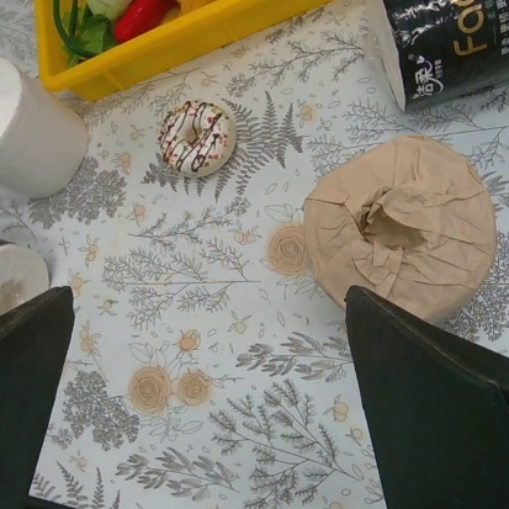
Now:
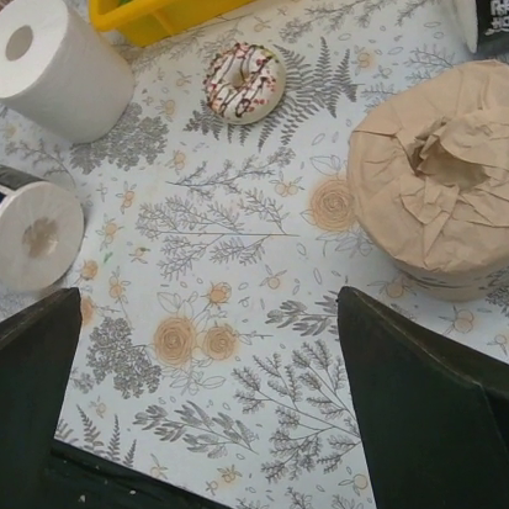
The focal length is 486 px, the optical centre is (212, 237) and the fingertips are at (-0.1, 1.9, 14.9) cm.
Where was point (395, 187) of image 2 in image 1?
[348, 252]
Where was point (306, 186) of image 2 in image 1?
[263, 234]
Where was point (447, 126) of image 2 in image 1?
[388, 194]
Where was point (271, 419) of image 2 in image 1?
[249, 458]
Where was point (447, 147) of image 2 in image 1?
[390, 213]
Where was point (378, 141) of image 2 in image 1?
[330, 209]
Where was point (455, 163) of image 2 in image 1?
[397, 225]
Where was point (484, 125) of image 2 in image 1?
[419, 194]
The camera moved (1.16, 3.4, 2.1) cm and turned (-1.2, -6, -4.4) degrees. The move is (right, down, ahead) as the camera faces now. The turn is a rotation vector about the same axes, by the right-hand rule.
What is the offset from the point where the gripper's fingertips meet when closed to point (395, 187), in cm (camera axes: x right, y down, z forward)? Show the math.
In image 1: (348, 252)
Lens distortion: small
Without the rotation = (348, 252) rotated by (1.2, 6, 4.4) degrees = (403, 255)
Parallax in y = 255 - 187 = 68 px
Pixels from centre = 255 - 237 = 18 px
Depth = (focal length · move down - pixels from centre · move ahead) / parallax = (486 · 3.4 - 18 · 2.1) / 68 = (1652.4 - 37.8) / 68 = 1614.6 / 68 = 23.7 cm
Right of the camera = (x - centre x) · depth / focal length = (395 - 212) · 23.7 / 486 = 8.9 cm
Down from the camera = (y - centre y) · depth / focal length = (187 - 237) · 23.7 / 486 = -2.4 cm
Offset = (right, down, depth) - fingertips = (8.9, -2.4, 23.7) - (-0.1, 1.9, 14.9) = (9.0, -4.3, 8.8) cm
If I closed now, would that point be between the fingertips? no
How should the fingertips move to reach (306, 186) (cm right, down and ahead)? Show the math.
In image 1: (263, 234)
Lens distortion: small
Without the rotation = (263, 234) rotated by (1.2, 6, 4.4) degrees = (316, 230)
Parallax in y = 230 - 186 = 44 px
Pixels from centre = 230 - 237 = -7 px
Depth = (focal length · move down - pixels from centre · move ahead) / parallax = (486 · 3.4 - (-7) · 2.1) / 44 = (1652.4 - (-14.7)) / 44 = 1667.1 / 44 = 37.9 cm
Right of the camera = (x - centre x) · depth / focal length = (306 - 212) · 37.9 / 486 = 7.3 cm
Down from the camera = (y - centre y) · depth / focal length = (186 - 237) · 37.9 / 486 = -4.0 cm
Offset = (right, down, depth) - fingertips = (7.3, -4.0, 37.9) - (-0.1, 1.9, 14.9) = (7.4, -5.9, 23.0) cm
If I closed now, would that point be between the fingertips? no
